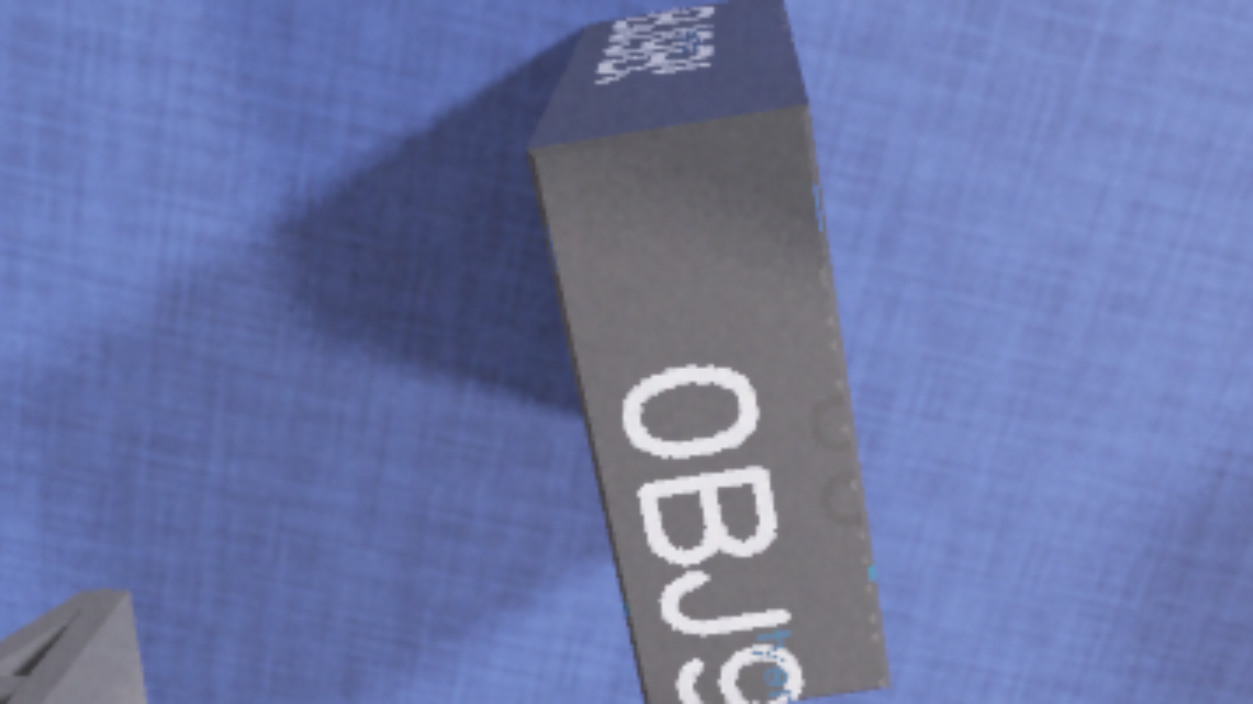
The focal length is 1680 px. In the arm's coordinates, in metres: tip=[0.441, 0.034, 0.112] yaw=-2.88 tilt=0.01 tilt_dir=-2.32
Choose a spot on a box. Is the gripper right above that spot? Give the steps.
Box: pixel (712, 359)
Spot straight below the gripper: (816, 386)
Gap right in the image ≈ -0.011 m
Gap up in the image ≈ 0.004 m
Image right, in the arm's axes = (cos(yaw), sin(yaw)) = (cos(-2.88), sin(-2.88)) = (-0.966, -0.259)
Image up, in the arm's axes = (-sin(yaw), cos(yaw)) = (0.259, -0.966)
Move = gap right * image right + gap up * image up = -0.011 * (-0.966, -0.259) + 0.004 * (0.259, -0.966) = (0.012, -0.001) m
New position = tip + move = (0.441, 0.034) + (0.012, -0.001) = (0.453, 0.033) m
Distance to move = sqrt(0.012^2 + (-0.001)^2) = 0.012 m
Lined up (within 0.02 m)? 0.012 < 0.02, so yes
